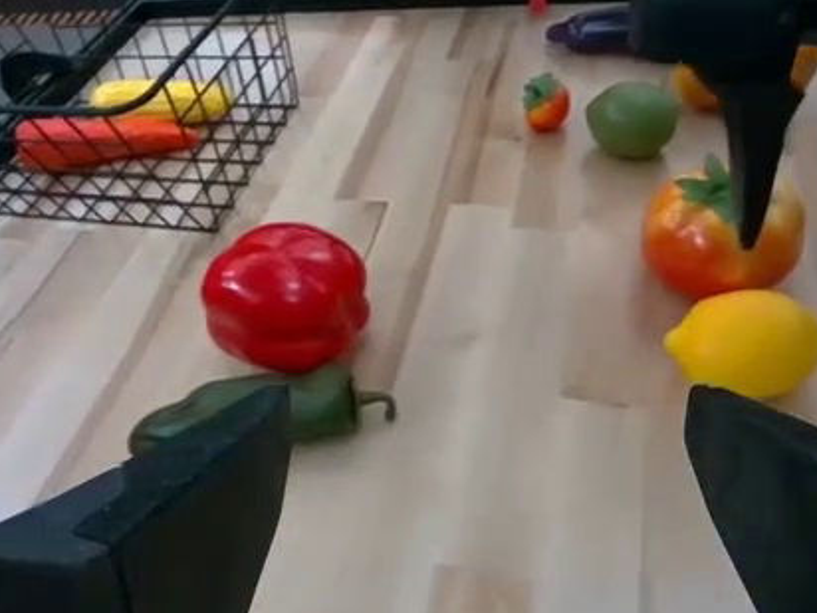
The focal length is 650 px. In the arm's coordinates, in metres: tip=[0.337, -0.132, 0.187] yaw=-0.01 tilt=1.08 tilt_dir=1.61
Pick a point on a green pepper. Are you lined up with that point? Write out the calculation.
Green pepper: at (322, 405)
Spot straight below the gripper: below the picture
Gap right in the picture ≈ -0.082 m
Gap up in the picture ≈ 0.113 m
Picture right, in the arm's axes = (cos(yaw), sin(yaw)) = (cos(-0.01), sin(-0.01)) = (1.000, -0.010)
Picture up, in the arm's axes = (-sin(yaw), cos(yaw)) = (0.010, 1.000)
Move = gap right * picture right + gap up * picture up = -0.082 * (1.000, -0.010) + 0.113 * (0.010, 1.000) = (-0.081, 0.114) m
New position = tip + move = (0.337, -0.132) + (-0.081, 0.114) = (0.256, -0.018) m
Length of the move = sqrt((-0.081)^2 + 0.114^2) = 0.140 m
Lined up (within 0.02 m)? 0.140 >= 0.02, so no
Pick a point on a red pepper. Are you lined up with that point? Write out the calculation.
Red pepper: at (286, 294)
Spot straight below the gripper: below the picture
Gap right in the picture ≈ -0.098 m
Gap up in the picture ≈ 0.157 m
Picture right, in the arm's axes = (cos(yaw), sin(yaw)) = (cos(-0.01), sin(-0.01)) = (1.000, -0.010)
Picture up, in the arm's axes = (-sin(yaw), cos(yaw)) = (0.010, 1.000)
Move = gap right * picture right + gap up * picture up = -0.098 * (1.000, -0.010) + 0.157 * (0.010, 1.000) = (-0.096, 0.158) m
New position = tip + move = (0.337, -0.132) + (-0.096, 0.158) = (0.241, 0.026) m
Length of the move = sqrt((-0.096)^2 + 0.158^2) = 0.185 m
Lined up (within 0.02 m)? 0.185 >= 0.02, so no
